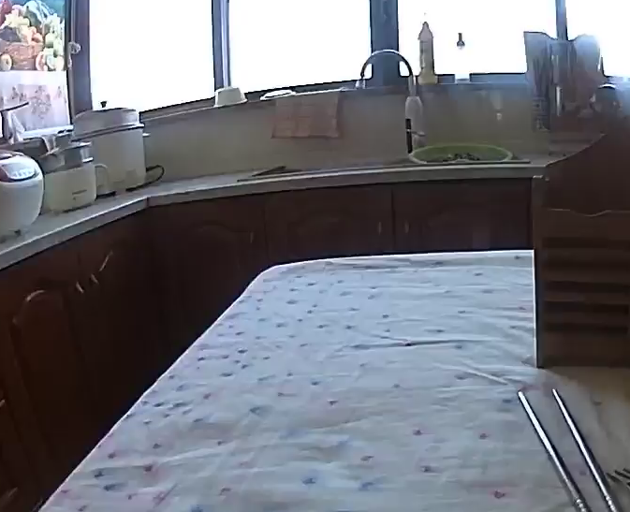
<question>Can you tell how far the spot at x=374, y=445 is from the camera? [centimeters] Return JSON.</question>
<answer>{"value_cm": 32.2}</answer>
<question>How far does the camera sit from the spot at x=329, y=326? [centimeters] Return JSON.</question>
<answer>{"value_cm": 53.0}</answer>
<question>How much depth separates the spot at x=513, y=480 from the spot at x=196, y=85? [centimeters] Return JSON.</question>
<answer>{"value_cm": 206.8}</answer>
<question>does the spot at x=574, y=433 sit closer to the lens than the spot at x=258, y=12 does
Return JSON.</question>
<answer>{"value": true}</answer>
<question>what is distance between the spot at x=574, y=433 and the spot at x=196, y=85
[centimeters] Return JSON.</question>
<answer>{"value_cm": 229.5}</answer>
